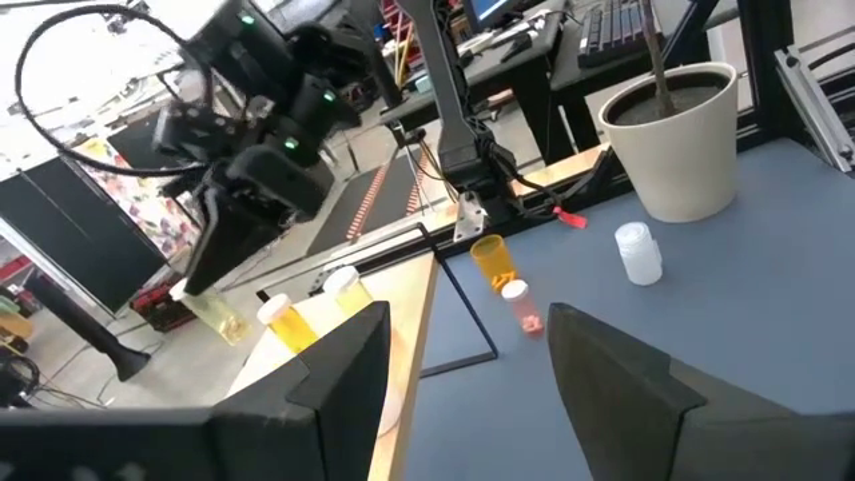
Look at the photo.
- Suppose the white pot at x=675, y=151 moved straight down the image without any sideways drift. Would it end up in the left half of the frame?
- No
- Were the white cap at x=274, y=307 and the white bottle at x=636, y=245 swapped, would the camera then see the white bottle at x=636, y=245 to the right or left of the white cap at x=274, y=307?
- Left
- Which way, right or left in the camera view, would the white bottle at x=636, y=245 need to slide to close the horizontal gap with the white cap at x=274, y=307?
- Left
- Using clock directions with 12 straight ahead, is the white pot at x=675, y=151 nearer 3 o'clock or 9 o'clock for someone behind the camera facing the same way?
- 3 o'clock
